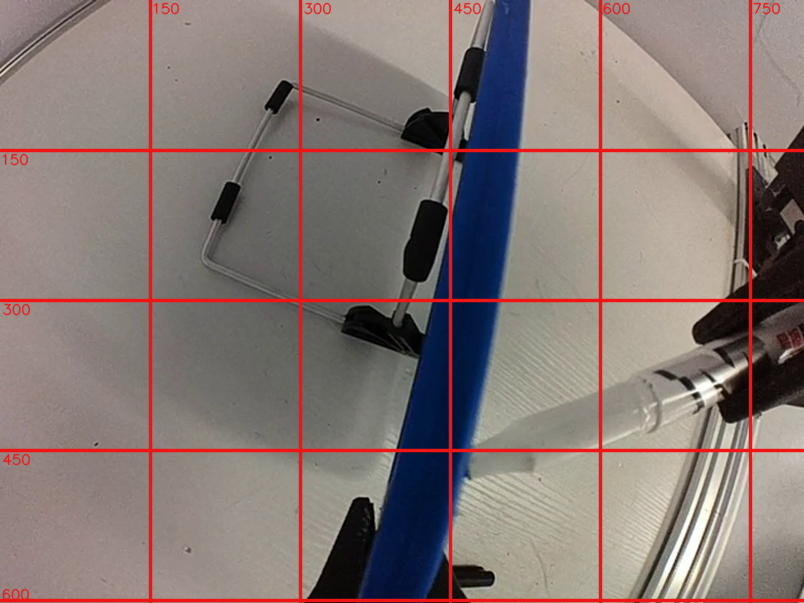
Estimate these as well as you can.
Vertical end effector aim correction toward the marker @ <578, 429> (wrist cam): up
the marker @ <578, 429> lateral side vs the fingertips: right
